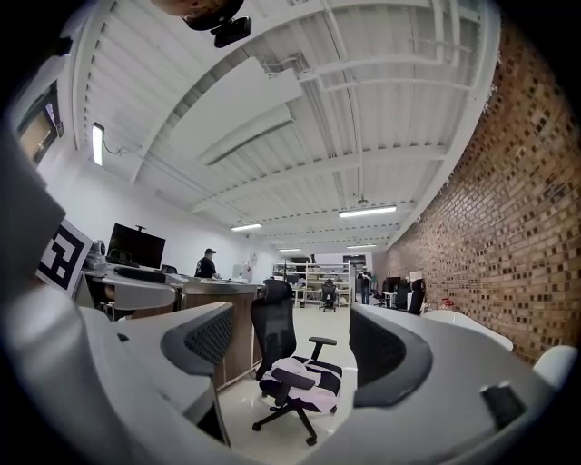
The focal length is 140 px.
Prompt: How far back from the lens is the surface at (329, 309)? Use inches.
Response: I'd say 193.7 inches.

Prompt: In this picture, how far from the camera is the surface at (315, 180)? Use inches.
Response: About 97.0 inches.

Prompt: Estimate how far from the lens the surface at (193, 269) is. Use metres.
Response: 3.529 metres or so.

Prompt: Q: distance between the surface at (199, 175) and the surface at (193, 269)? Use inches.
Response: Looks like 109.2 inches.

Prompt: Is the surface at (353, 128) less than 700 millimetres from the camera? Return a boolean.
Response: false

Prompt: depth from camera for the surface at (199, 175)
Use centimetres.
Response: Its depth is about 232.5 centimetres.

